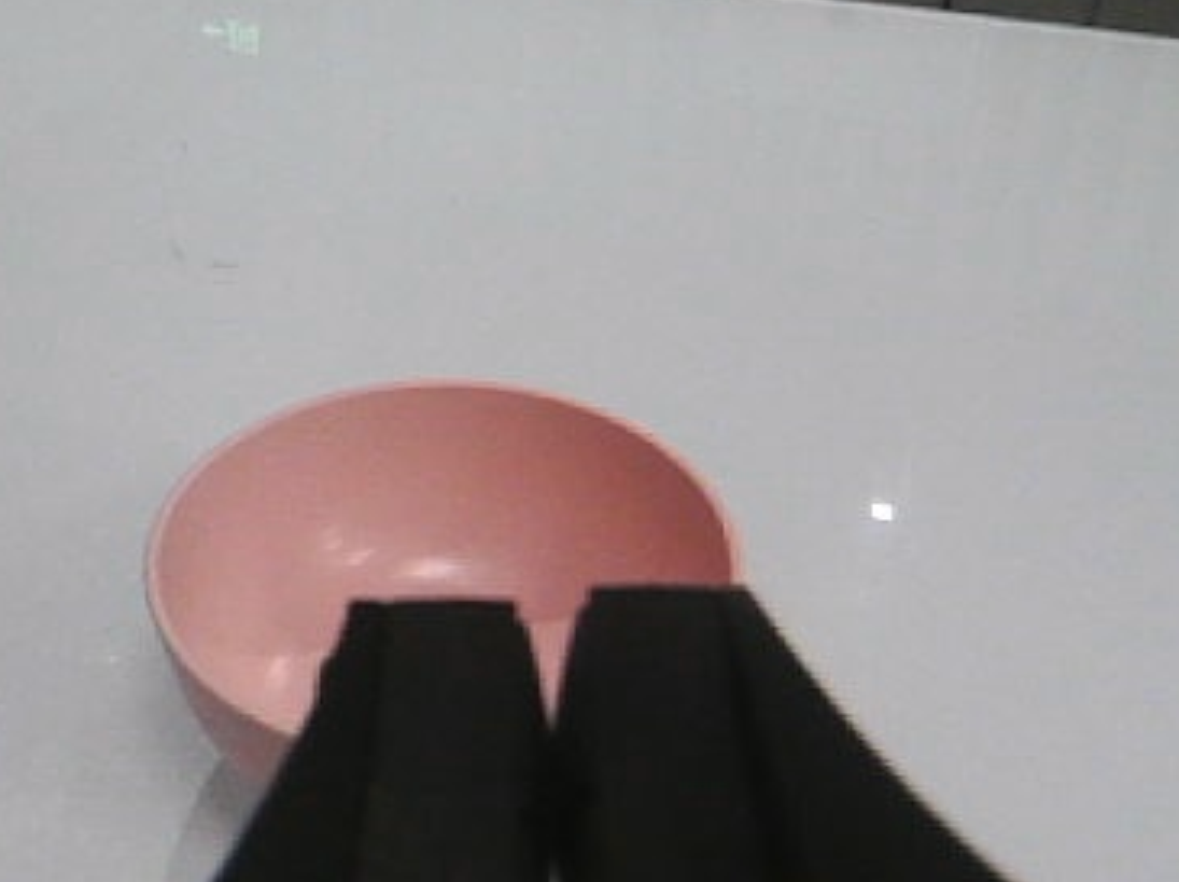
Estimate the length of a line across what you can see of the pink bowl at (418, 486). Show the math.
Real size ≈ 13.0 cm
Opposite edges: (160, 624), (692, 477)
Size in the image = √((692 − 160)² + (624 − 477)²) = 552 px
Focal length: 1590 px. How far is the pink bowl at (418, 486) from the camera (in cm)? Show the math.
Depth = focal length × real size / size in the image = 1590 × 13.0 / 552 = 37.4 cm
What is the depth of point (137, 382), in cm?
51.7
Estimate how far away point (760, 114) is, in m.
0.739
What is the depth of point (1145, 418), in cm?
52.9
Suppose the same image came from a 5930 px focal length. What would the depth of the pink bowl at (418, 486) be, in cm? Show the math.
Depth = focal length × real size / size in the image = 5930 × 13.0 / 552 = 139.7 cm
